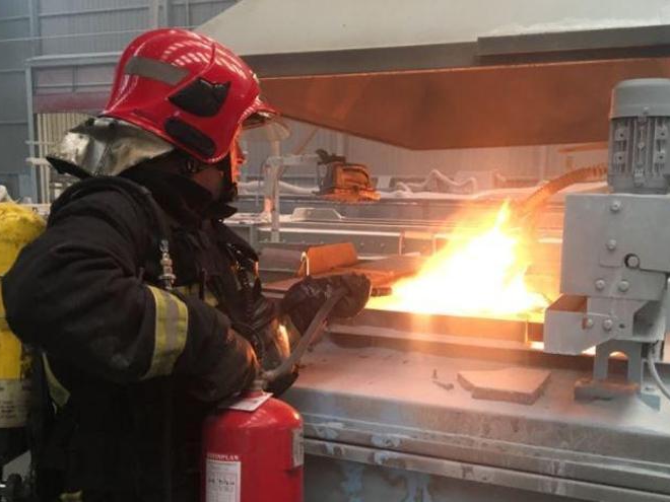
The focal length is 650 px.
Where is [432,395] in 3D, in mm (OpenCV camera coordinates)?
(242, 356, 1590)

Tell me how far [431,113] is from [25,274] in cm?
242

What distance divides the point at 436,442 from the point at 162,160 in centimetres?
91

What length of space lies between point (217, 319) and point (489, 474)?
70 centimetres

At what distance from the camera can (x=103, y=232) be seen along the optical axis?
1.19 meters

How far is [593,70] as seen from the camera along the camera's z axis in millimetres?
2461

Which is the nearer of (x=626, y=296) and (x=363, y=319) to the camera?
(x=626, y=296)

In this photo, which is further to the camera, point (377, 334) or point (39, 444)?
point (377, 334)

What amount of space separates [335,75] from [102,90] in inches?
541

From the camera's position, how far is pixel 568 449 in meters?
1.39

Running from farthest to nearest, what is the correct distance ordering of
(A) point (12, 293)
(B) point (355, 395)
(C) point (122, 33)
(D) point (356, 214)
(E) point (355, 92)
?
(C) point (122, 33)
(D) point (356, 214)
(E) point (355, 92)
(B) point (355, 395)
(A) point (12, 293)

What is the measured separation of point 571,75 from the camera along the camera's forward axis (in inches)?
99.7

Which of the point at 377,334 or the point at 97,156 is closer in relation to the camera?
the point at 97,156

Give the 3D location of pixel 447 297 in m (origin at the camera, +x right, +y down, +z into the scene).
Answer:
(0.41, 0.17, 2.37)

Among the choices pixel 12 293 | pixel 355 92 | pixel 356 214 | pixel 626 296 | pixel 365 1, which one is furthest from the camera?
pixel 356 214

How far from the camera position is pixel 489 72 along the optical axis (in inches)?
103

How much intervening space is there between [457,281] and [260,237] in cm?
192

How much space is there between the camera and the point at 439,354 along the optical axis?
193cm

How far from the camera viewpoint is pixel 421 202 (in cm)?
526

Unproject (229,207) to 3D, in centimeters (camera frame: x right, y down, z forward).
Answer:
(-27, -11, 172)

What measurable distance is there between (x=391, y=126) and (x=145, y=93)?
2001mm

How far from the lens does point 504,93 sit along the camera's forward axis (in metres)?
2.85

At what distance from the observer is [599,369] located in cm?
153
